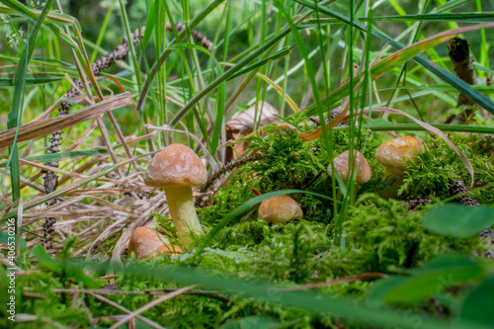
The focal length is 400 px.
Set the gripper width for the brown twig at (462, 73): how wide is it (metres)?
0.013
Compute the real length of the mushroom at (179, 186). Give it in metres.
0.049
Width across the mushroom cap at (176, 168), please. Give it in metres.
0.028
